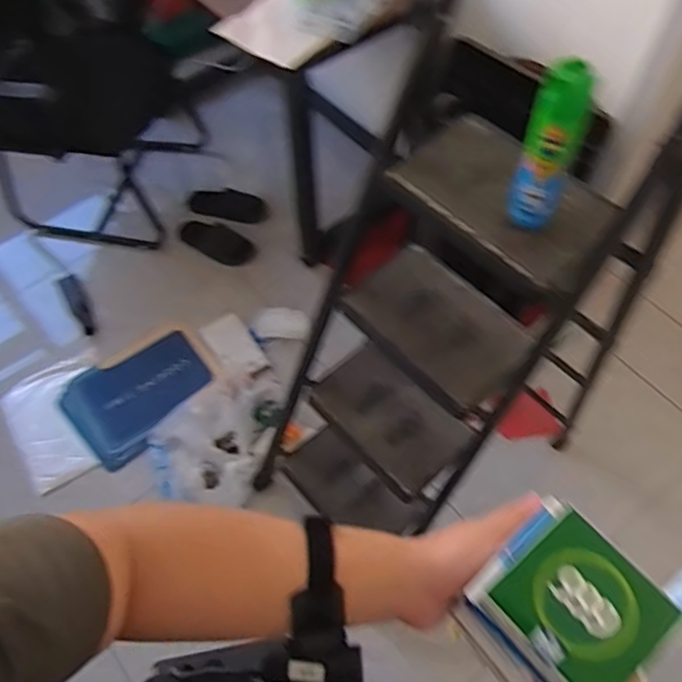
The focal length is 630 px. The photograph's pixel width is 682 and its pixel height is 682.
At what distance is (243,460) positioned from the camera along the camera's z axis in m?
1.522

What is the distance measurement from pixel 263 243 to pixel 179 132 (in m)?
0.480

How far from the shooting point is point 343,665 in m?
0.434

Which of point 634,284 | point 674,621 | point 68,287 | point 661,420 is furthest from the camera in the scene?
point 68,287

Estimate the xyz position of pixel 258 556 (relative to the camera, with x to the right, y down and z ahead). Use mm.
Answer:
(-55, 143, 417)

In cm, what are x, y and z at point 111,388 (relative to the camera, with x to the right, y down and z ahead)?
(-62.7, 12.9, 170.7)

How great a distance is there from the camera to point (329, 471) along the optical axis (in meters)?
1.422

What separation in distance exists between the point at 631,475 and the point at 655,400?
201 mm

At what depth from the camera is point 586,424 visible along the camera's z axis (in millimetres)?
1587

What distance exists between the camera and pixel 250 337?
68.91 inches

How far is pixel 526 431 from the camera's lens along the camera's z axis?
5.301 ft

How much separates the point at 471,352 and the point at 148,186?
1.478 meters

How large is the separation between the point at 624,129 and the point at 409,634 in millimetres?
1116

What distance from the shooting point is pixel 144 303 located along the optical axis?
1837mm

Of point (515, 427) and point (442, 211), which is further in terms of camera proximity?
point (515, 427)

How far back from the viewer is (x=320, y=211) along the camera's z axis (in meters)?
1.802

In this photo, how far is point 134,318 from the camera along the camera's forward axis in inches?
71.88

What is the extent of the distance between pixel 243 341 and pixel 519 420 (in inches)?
30.21

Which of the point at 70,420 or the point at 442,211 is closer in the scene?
the point at 442,211

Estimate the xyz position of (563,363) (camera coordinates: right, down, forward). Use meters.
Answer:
(0.404, 0.041, 1.137)

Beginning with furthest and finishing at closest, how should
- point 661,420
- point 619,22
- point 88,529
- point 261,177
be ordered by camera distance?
point 261,177 → point 661,420 → point 619,22 → point 88,529

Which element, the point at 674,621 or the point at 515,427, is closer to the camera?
the point at 674,621

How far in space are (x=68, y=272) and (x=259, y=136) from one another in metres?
0.803
